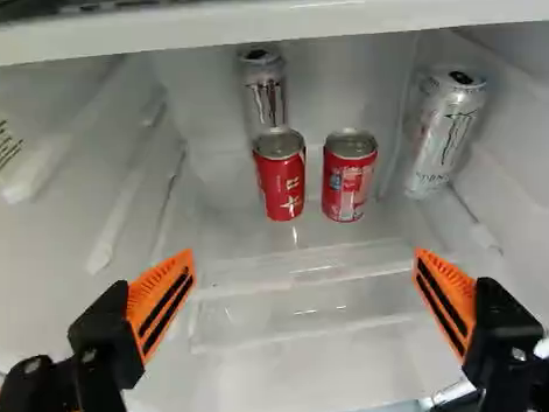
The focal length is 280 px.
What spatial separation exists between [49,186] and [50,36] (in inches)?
4.46

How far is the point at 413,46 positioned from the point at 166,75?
349 millimetres

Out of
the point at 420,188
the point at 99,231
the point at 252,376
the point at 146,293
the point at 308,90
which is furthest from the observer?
the point at 252,376

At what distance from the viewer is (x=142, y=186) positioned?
32.8 centimetres

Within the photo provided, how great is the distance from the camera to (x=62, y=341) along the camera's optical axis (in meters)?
0.201

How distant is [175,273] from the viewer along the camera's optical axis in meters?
0.165

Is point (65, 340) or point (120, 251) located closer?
point (65, 340)

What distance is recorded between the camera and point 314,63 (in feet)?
1.246

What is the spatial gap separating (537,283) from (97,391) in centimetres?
34.8

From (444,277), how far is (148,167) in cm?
32.7

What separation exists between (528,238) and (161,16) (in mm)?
345

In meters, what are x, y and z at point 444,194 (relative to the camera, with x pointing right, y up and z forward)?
(0.244, 0.017, 0.374)

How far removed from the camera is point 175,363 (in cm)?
37.6

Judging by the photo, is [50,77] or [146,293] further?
[50,77]

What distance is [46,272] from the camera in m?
0.195

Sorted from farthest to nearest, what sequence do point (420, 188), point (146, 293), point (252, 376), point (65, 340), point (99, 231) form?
1. point (252, 376)
2. point (420, 188)
3. point (99, 231)
4. point (65, 340)
5. point (146, 293)

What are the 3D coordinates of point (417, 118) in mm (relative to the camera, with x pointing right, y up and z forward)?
(159, 97, 289)

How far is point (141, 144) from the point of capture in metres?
0.334

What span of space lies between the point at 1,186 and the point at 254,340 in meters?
0.349

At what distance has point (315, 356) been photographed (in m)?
0.560

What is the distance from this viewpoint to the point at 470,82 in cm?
24.6

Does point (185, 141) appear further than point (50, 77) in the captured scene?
Yes

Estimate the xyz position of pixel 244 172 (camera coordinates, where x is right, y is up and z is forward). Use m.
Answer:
(-0.053, 0.062, 0.509)
